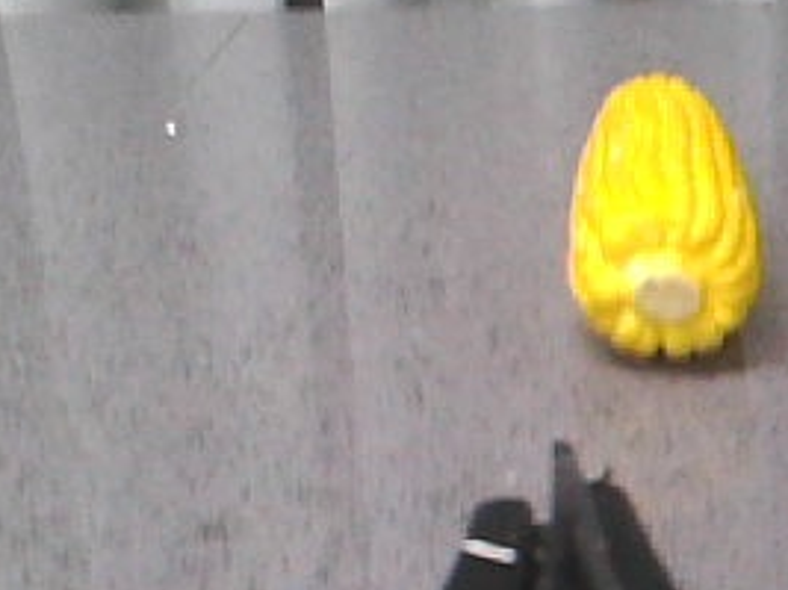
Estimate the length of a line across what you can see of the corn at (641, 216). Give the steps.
Physical span: about 4.9 cm
Edge pixels: (571, 216), (757, 216)
Span in the image = 757 - 571 = 186 px
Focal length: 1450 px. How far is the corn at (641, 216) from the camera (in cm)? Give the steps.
Depth = focal length * physical span / span in the image = 1450 * 4.9 / 186 = 38.2 cm
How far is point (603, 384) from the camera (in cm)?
37.4
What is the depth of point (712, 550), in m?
0.30
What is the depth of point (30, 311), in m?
0.42
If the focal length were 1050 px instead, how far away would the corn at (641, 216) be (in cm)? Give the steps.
Depth = focal length * physical span / span in the image = 1050 * 4.9 / 186 = 27.7 cm
